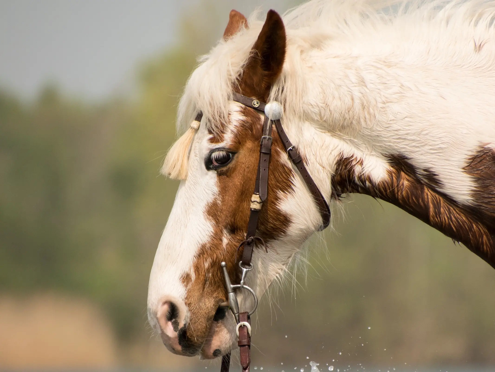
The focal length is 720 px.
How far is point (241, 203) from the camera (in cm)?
144.3
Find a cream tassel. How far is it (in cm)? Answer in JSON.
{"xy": [180, 154], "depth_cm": 148.2}
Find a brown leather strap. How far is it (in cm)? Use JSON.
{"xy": [259, 190], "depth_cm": 143.1}
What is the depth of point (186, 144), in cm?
148.7
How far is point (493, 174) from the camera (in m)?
1.316
